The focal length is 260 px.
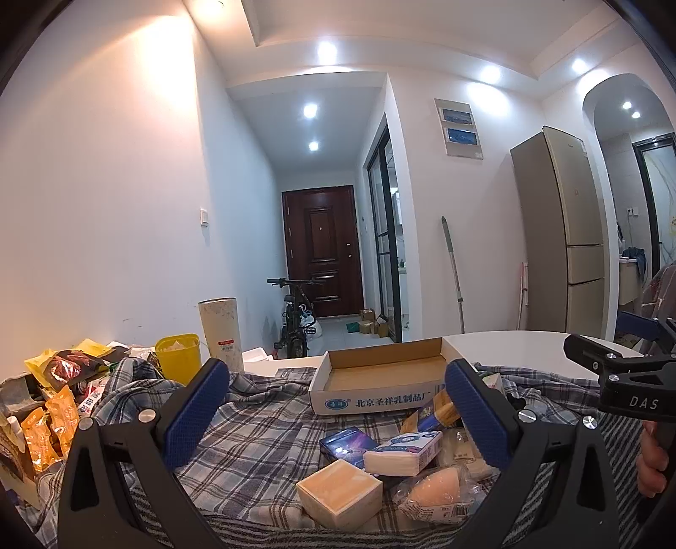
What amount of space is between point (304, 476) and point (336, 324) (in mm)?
3693

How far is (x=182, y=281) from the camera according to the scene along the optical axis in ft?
3.471

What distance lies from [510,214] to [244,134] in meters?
2.413

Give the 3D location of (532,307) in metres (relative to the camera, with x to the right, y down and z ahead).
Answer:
(1.511, 0.171, 1.599)

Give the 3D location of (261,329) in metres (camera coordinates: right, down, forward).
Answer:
(-0.726, 0.423, 2.382)

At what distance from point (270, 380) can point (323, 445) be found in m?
0.218

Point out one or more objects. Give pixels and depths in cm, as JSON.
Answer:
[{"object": "white tissue pack", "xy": [403, 452], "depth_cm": 17.6}, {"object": "plaid shirt", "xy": [253, 427], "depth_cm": 31.2}, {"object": "beige square box", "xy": [340, 498], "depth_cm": 14.8}, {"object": "dark red door", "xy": [323, 249], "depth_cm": 430.7}, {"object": "tall pale cylinder", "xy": [220, 333], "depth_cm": 47.3}, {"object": "shallow cardboard tray", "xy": [375, 390], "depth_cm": 32.3}]

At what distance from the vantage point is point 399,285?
270.0cm

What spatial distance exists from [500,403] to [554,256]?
192.1 centimetres

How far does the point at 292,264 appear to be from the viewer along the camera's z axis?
429.3 cm

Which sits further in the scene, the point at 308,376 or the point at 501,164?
the point at 501,164

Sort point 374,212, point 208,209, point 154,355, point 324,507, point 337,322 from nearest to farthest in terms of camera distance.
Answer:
point 324,507, point 154,355, point 208,209, point 374,212, point 337,322

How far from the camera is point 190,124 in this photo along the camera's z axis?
1.038 meters

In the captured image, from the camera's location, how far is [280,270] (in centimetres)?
370.8

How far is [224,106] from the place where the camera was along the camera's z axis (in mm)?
1492

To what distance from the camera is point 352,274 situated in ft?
14.298

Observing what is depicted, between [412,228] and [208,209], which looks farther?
[412,228]

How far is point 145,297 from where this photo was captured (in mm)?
767
